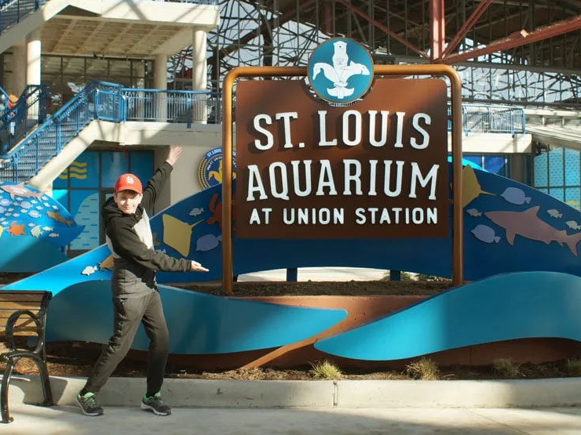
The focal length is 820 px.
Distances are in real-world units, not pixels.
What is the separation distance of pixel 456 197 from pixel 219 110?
20.5 m

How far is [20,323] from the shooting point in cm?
775

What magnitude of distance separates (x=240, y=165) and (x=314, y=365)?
2.24m

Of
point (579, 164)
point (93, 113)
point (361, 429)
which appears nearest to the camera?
point (361, 429)

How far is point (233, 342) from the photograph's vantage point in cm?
715

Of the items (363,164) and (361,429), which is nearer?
(361,429)

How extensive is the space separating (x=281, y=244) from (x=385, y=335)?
8.20 ft

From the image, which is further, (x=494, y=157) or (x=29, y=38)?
(x=494, y=157)

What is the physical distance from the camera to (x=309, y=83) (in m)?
8.26

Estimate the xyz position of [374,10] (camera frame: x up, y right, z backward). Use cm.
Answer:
(1107, 447, -4364)

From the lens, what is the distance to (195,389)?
6.61 meters

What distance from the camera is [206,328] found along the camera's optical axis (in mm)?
7200

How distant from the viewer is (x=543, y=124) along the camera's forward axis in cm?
3541

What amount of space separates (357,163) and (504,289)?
201cm

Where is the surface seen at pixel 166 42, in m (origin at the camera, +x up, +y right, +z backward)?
(6.42, -4.53, -30.10)

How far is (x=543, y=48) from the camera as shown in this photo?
47182 millimetres

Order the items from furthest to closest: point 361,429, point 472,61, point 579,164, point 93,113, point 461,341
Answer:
point 472,61 → point 579,164 → point 93,113 → point 461,341 → point 361,429

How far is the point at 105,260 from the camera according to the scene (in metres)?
9.14

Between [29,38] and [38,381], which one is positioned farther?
[29,38]

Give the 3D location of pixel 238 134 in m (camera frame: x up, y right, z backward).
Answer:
(0.85, -0.53, -8.34)

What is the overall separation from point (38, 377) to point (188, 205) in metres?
3.18

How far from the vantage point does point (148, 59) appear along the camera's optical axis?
1282 inches

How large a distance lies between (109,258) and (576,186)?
83.8ft
